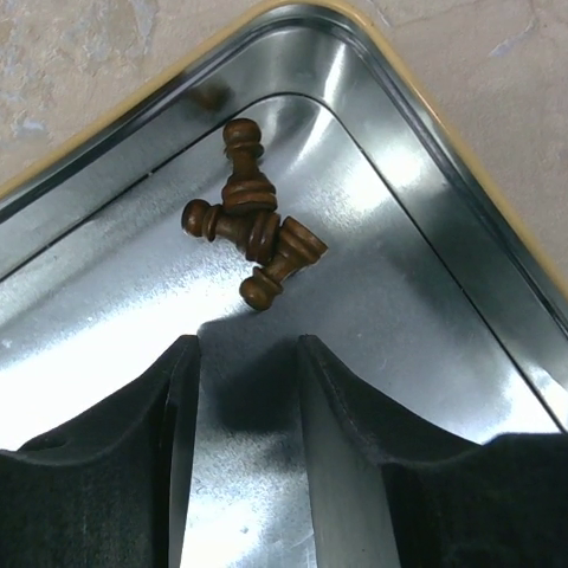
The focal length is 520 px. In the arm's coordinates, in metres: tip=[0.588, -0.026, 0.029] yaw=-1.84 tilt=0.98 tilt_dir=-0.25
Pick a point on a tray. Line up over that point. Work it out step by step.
Tray: pixel (64, 278)
Spot straight below the gripper: (249, 344)
Offset right in the image ≈ -0.058 m
Offset up in the image ≈ 0.020 m
Image right, in the arm's axes = (cos(yaw), sin(yaw)) = (cos(-1.84), sin(-1.84)) = (-0.266, -0.964)
Image up, in the arm's axes = (-sin(yaw), cos(yaw)) = (0.964, -0.266)
Move = offset right × image right + offset up × image up = -0.058 × (-0.266, -0.964) + 0.020 × (0.964, -0.266) = (0.035, 0.051) m
Target = tip + move = (0.588, -0.026) + (0.035, 0.051) = (0.623, 0.025) m
Distance to move = √(0.035² + 0.051²) = 0.062 m
Lined up already (within 0.02 m)? 0.062 ≥ 0.02, so no
